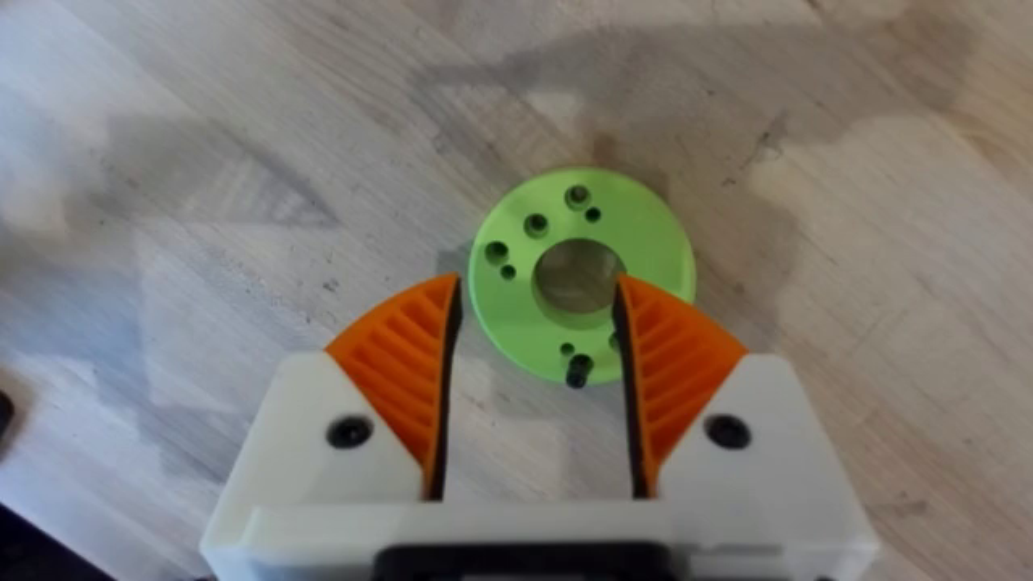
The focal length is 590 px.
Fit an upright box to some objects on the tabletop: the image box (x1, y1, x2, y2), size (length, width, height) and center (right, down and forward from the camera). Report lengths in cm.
- green round disc: [468, 168, 696, 384]; [8.7, 8.0, 2.1]; [2.3, -0.9, 24.1] cm

